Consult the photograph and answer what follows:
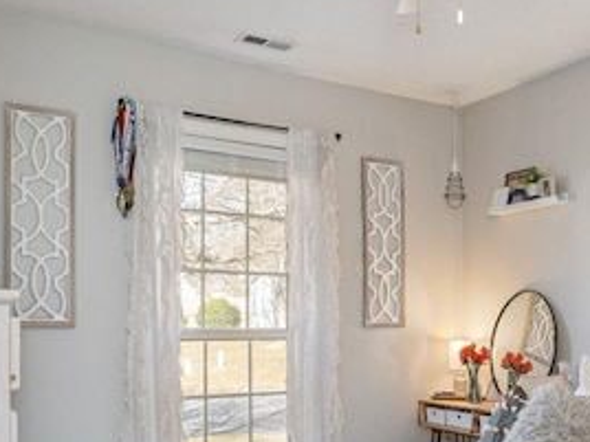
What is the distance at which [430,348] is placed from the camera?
15.1 ft

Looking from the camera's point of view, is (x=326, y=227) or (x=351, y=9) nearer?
(x=351, y=9)

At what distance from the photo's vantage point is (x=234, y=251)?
4178 mm

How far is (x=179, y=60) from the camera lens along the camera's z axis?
4.13m

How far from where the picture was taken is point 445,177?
4.84 meters

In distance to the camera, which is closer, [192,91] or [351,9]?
[351,9]

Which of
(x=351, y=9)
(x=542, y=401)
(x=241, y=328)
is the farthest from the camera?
(x=241, y=328)

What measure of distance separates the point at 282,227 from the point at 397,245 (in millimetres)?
756

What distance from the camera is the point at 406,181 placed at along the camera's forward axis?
4692 millimetres

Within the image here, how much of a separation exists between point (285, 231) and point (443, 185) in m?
1.18

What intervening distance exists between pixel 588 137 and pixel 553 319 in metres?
1.01

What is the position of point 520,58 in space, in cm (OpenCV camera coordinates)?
(122, -87, 398)

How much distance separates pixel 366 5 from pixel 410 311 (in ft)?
6.32

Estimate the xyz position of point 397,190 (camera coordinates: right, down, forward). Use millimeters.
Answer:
(647, -187, 4643)

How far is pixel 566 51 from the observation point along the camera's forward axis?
151 inches

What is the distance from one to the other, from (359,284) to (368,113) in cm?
105

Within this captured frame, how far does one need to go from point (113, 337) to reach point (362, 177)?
1.72 metres

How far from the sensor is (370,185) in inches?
179

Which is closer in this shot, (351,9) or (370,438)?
(351,9)

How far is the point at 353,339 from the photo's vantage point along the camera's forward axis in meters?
4.37

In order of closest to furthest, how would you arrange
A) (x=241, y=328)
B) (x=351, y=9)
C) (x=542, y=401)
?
(x=542, y=401), (x=351, y=9), (x=241, y=328)

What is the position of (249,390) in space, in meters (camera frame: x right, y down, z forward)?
(-0.24, 0.94, 4.11)

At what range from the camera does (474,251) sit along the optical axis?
4691 millimetres
